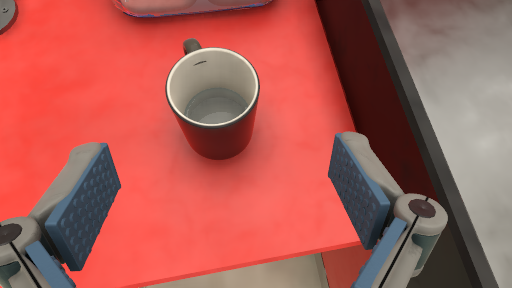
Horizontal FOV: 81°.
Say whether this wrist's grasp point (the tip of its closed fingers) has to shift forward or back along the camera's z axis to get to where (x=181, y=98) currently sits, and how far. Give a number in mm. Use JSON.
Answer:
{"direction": "forward", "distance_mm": 157}

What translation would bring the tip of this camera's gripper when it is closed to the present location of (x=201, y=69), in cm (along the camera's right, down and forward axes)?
(-3.9, -7.8, 15.3)

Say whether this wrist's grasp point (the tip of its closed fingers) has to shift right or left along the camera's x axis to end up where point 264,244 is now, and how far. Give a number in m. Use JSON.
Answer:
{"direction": "right", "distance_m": 0.022}

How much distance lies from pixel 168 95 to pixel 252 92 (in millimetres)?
77

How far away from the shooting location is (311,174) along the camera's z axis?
1.085 feet

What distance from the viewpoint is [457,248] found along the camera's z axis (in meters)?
0.227

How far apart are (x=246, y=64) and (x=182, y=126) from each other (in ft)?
0.258

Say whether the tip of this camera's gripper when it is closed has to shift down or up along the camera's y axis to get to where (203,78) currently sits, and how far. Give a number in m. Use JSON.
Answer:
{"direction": "up", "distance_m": 0.073}

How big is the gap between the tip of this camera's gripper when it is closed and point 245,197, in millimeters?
189

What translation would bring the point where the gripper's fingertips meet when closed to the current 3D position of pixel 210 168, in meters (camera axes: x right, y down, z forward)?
(-0.036, 0.020, 0.191)

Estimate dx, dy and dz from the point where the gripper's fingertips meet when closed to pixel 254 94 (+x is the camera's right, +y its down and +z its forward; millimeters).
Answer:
(12, -49, 119)

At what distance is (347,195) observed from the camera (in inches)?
4.83

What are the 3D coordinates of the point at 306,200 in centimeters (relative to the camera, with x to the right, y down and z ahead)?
(5.4, 6.0, 32.0)

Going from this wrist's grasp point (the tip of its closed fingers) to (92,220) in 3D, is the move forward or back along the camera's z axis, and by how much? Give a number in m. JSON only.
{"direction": "back", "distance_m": 0.025}

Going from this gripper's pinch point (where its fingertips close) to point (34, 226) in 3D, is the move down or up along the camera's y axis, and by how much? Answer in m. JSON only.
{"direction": "down", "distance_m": 0.017}

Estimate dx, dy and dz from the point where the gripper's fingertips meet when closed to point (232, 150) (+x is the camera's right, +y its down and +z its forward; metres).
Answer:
(-0.010, 0.000, 0.170)

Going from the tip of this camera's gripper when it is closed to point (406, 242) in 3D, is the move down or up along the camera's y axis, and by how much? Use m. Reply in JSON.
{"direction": "down", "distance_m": 0.021}

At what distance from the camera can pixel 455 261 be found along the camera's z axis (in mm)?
231

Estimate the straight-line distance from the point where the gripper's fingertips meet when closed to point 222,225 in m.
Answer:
0.188

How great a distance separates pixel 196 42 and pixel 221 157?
0.117 m
